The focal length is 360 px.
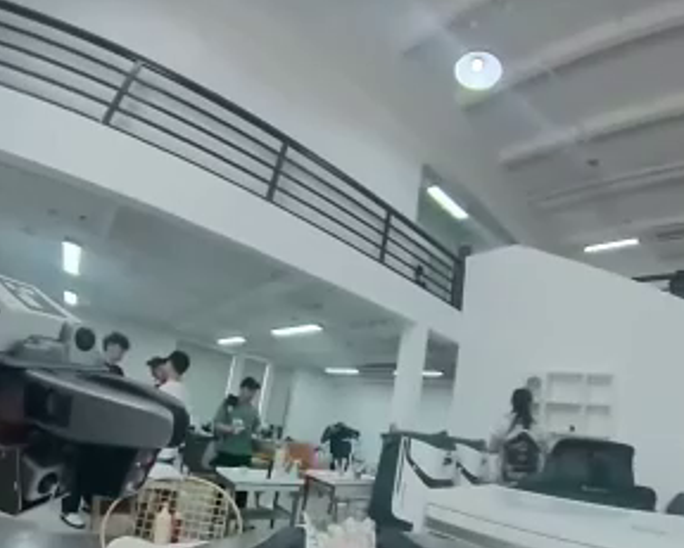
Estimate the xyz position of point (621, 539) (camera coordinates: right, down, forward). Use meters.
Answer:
(0.337, 0.294, 0.279)

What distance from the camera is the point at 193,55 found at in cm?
302.6

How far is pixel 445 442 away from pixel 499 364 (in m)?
1.22

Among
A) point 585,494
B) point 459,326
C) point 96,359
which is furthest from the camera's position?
point 459,326

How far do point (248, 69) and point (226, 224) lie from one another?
1689 mm

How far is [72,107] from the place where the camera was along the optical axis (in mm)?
2367

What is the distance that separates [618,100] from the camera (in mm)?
4363

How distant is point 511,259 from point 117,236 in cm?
446.2

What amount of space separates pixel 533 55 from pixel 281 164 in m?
3.72

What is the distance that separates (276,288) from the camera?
411.6 centimetres

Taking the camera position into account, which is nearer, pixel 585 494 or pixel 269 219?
pixel 585 494

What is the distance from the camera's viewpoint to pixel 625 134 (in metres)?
4.64

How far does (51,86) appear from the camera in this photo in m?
2.29

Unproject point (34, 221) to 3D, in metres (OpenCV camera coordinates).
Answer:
(-3.041, -0.664, 2.980)

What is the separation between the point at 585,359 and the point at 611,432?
2.593 feet

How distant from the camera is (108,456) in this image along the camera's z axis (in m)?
0.19

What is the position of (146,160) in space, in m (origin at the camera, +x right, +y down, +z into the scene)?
(-1.488, -0.926, 2.585)

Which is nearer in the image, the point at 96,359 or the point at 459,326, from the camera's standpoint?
the point at 96,359

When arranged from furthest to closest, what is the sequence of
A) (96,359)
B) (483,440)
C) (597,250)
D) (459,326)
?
(597,250)
(459,326)
(483,440)
(96,359)

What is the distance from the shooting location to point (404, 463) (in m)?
2.93

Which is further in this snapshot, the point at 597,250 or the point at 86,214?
the point at 597,250

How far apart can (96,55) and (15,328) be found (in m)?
3.47

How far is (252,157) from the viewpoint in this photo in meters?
3.16
